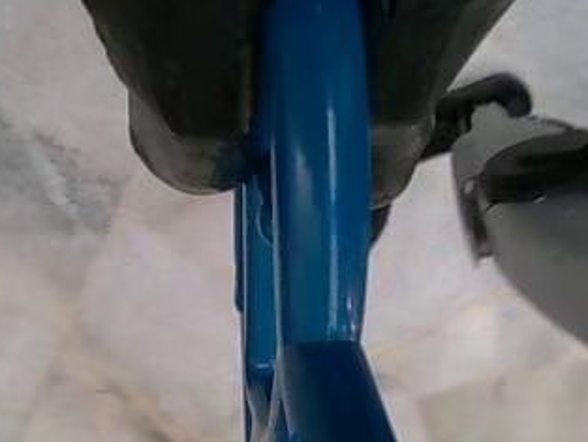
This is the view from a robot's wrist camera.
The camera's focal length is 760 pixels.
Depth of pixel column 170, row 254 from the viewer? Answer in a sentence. The camera is separated from pixel column 170, row 254 by 803 millimeters.
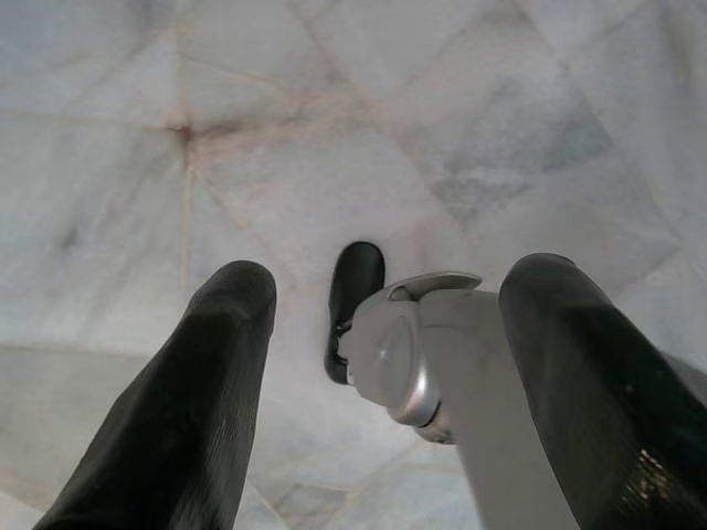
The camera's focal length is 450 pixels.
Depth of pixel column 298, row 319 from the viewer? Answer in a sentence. The camera is separated from pixel column 298, row 319 by 630 millimeters.
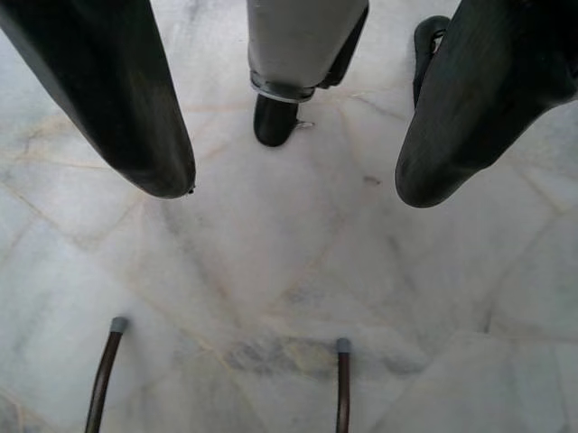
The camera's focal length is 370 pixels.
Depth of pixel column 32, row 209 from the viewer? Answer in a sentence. The camera is separated from pixel column 32, row 209 by 661 millimeters.
